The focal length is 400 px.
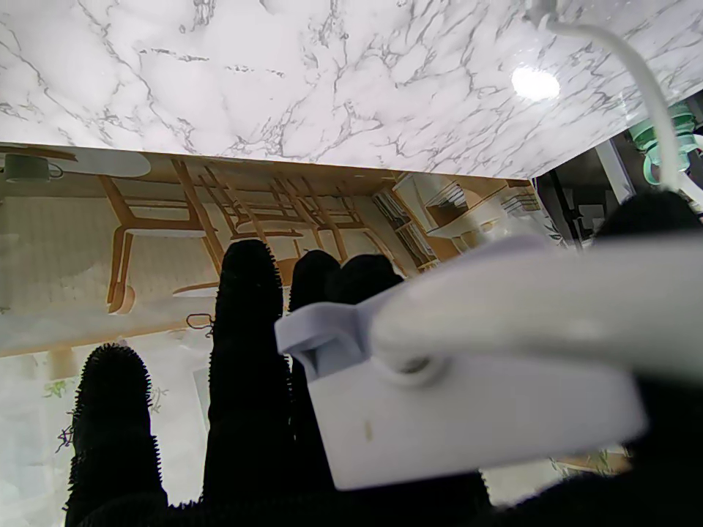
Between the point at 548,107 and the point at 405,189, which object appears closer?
the point at 548,107

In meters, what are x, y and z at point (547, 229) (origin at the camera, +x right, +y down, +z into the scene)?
(0.625, -0.108, 1.292)

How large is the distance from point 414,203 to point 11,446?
98.1cm

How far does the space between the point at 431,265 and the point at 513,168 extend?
320 mm

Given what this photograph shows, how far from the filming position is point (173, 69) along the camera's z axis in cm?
32.7

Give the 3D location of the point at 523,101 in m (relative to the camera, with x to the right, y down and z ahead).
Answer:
(0.223, -0.210, 0.524)

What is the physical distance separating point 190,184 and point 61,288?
31.0 centimetres

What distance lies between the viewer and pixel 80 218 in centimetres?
60.2

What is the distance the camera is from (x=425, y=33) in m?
0.362

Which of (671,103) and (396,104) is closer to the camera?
(396,104)

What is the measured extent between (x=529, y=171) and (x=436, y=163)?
26.5 cm

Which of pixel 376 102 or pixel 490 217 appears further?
pixel 490 217

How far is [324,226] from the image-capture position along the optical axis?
876mm

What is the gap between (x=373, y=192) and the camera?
1076 millimetres

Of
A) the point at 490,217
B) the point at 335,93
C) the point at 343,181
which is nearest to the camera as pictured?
the point at 335,93

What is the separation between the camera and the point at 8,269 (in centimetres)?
51.1

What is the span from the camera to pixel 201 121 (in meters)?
0.397

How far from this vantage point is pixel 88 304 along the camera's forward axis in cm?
53.9

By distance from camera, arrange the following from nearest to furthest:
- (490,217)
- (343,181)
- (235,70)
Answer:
(235,70) → (343,181) → (490,217)

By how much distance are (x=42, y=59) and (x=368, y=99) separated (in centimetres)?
28.8

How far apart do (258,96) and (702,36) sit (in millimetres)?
526

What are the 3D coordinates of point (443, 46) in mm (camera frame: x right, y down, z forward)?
(88, -207, 386)

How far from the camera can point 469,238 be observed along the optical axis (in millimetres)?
1208
